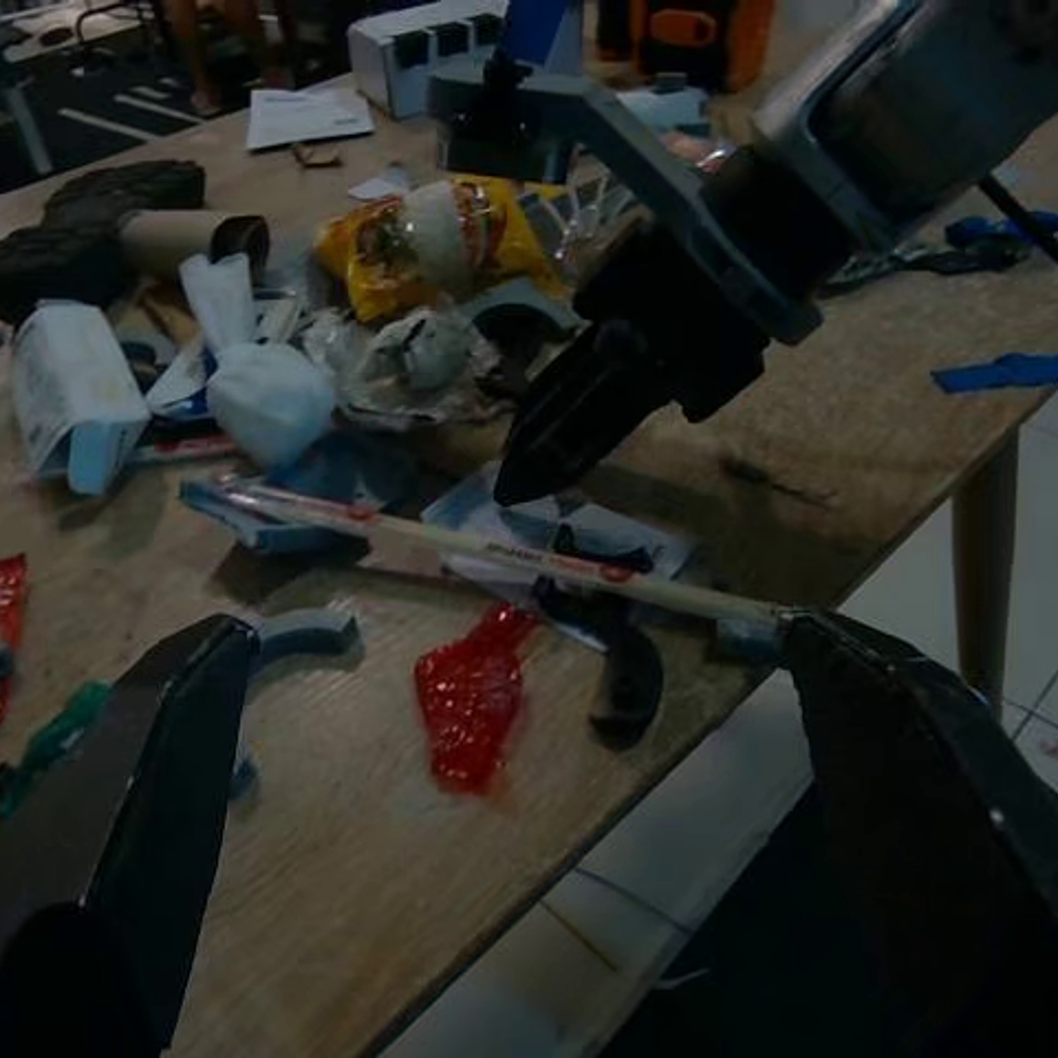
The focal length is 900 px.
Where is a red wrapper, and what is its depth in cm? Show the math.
Location: (477, 686)
Endpoints: (414, 684), (520, 707)
Span in the image = √((520 − 414)² + (707 − 684)²) = 108 px
True span ≈ 3.3 cm
Distance = focal length × true span ÷ span in the image = 900 × 3.3 ÷ 108 = 27.5 cm
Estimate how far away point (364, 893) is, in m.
0.227
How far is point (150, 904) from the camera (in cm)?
7.3
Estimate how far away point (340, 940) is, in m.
0.219
